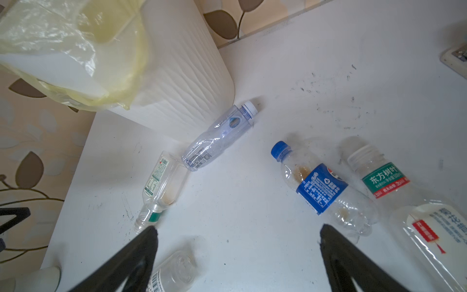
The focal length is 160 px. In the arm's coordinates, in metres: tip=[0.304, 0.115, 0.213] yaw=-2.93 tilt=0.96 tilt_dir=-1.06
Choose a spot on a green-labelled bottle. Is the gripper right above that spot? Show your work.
Green-labelled bottle: at (379, 177)
Going straight down, the gripper lands at: (287, 229)
Error right in the image ≈ 0.125 m
Error up in the image ≈ 0.056 m
Image right, in the arm's axes = (cos(yaw), sin(yaw)) = (cos(-2.93), sin(-2.93)) = (-0.978, -0.210)
Image up, in the arm's axes = (-sin(yaw), cos(yaw)) = (0.210, -0.978)
Move = error right × image right + error up × image up = 0.125 × (-0.978, -0.210) + 0.056 × (0.210, -0.978) = (-0.110, -0.081) m
Target = tip + move = (0.304, 0.115) + (-0.110, -0.081) = (0.194, 0.034) m
Distance to move = √((-0.110)² + (-0.081)²) = 0.137 m
Lined up (within 0.02 m)? 0.137 ≥ 0.02, so no
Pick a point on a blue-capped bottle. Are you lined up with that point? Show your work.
Blue-capped bottle: at (320, 186)
Going straight down, the gripper lands at: (287, 229)
Error right in the image ≈ 0.056 m
Error up in the image ≈ 0.048 m
Image right, in the arm's axes = (cos(yaw), sin(yaw)) = (cos(-2.93), sin(-2.93)) = (-0.978, -0.210)
Image up, in the arm's axes = (-sin(yaw), cos(yaw)) = (0.210, -0.978)
Move = error right × image right + error up × image up = 0.056 × (-0.978, -0.210) + 0.048 × (0.210, -0.978) = (-0.045, -0.059) m
Target = tip + move = (0.304, 0.115) + (-0.045, -0.059) = (0.259, 0.056) m
Distance to move = √((-0.045)² + (-0.059)²) = 0.074 m
Lined up (within 0.02 m)? 0.074 ≥ 0.02, so no
